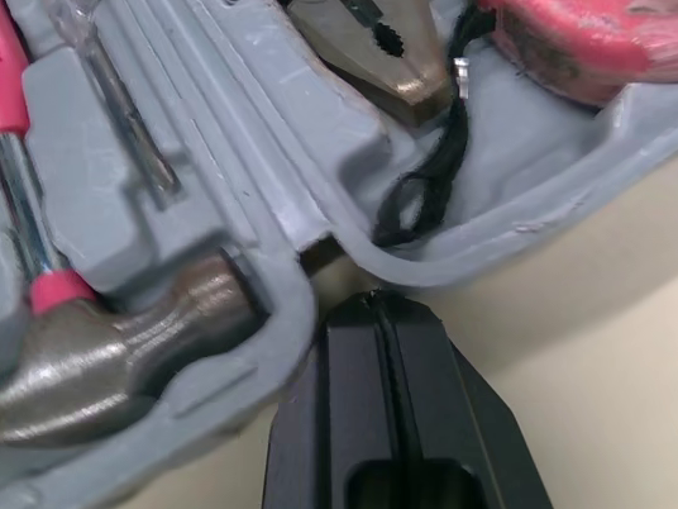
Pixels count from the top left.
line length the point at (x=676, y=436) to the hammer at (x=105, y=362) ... 100 millimetres.
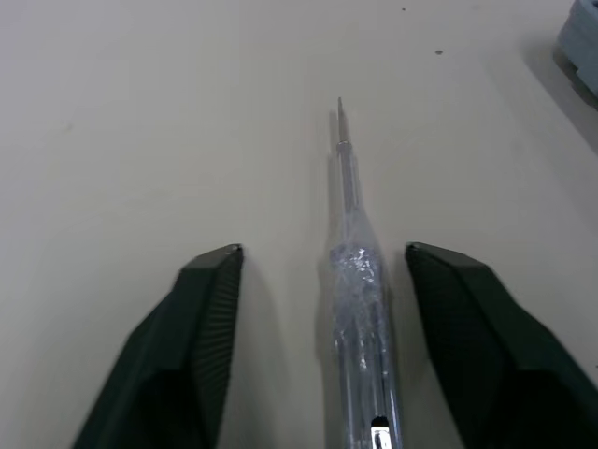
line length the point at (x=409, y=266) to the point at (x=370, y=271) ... 13 millimetres.
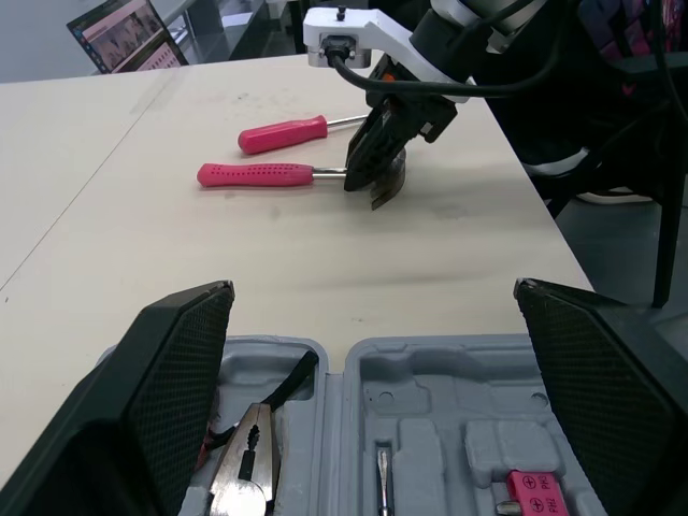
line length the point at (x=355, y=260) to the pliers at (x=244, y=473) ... 148 millimetres.
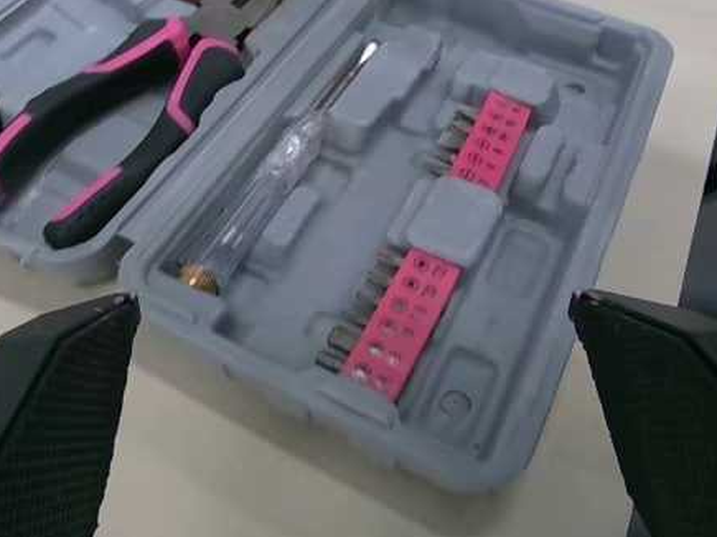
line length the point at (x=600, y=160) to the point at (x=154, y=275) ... 148 millimetres.
